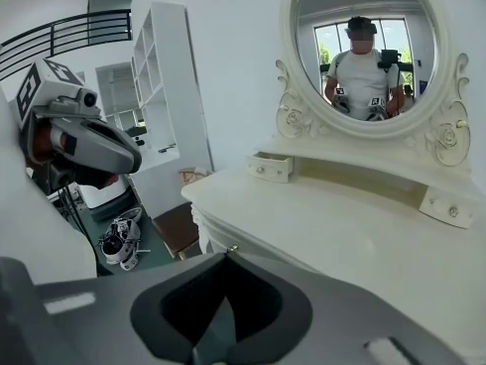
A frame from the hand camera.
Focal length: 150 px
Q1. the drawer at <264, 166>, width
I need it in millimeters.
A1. Around 89 millimeters

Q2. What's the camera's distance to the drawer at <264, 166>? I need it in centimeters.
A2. Around 53 centimeters

